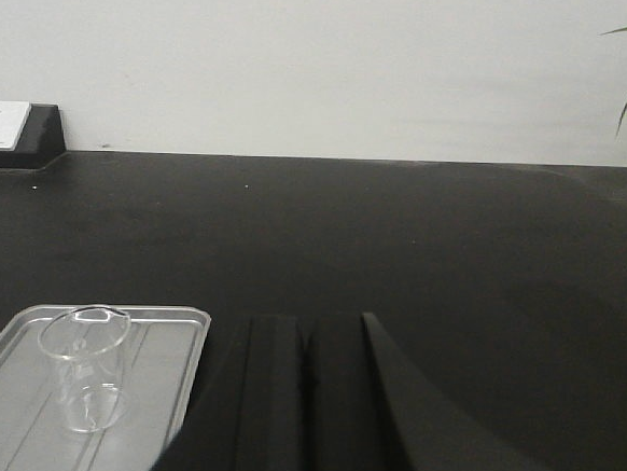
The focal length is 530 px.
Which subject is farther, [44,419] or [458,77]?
[458,77]

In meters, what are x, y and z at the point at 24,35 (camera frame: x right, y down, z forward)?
(-0.402, -0.279, 0.727)

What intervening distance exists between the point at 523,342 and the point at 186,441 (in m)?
0.398

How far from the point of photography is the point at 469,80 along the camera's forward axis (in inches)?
30.19

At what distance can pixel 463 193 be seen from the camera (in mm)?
707

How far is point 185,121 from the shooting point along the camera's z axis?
78.6 centimetres

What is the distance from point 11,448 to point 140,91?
1.869 feet

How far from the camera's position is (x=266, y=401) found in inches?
3.38

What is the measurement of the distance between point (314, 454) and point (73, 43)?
79.4 cm

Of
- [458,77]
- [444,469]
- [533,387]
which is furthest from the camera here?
[458,77]

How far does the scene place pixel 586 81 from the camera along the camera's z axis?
772 mm

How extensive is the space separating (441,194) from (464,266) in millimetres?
189

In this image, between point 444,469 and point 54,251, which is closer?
point 444,469

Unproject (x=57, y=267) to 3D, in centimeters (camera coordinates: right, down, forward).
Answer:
(-23.8, 3.0, 49.6)

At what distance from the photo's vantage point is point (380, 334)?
106 mm

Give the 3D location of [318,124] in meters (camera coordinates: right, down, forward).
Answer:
(0.007, -0.167, 0.792)

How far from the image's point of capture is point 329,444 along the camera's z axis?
8.1 cm

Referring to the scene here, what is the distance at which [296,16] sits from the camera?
72.1cm

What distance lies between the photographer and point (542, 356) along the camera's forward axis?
0.413 metres

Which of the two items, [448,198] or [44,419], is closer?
[44,419]

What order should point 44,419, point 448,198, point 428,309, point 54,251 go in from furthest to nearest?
1. point 448,198
2. point 54,251
3. point 428,309
4. point 44,419

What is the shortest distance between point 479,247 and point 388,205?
0.132 meters

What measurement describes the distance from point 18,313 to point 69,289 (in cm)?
5.2
